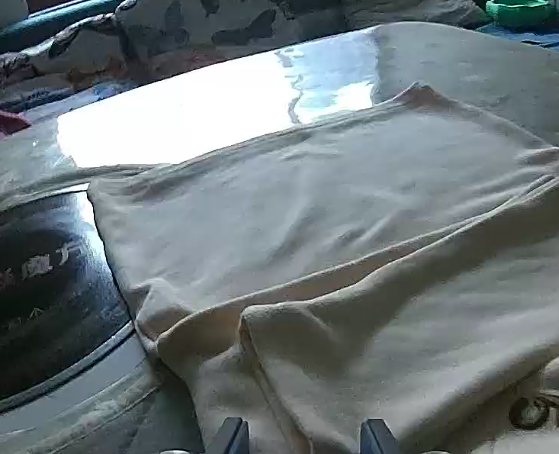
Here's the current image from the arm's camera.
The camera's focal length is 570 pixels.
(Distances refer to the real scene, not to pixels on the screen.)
If I drew a straight line from point (316, 179) to point (505, 98), how long would it be? A rough figure will do.
=> 23 cm
If I drew a straight line from point (502, 56) to point (462, 193), how long would it be? A rough figure will do.
=> 36 cm
If I drew a straight line from point (423, 262) to point (471, 429), how long would it be? A rough figure will do.
=> 8 cm
what depth is point (33, 289) at
A rough figure will do.
=> 31 cm
Which is nearer in depth, point (462, 193) or point (502, 56)?
=> point (462, 193)
How far back from the lens is point (505, 98)? A rough figure will do.
=> 47 cm
I want to know how far point (316, 179) is from the camera. A rough figure will do.
=> 35 cm
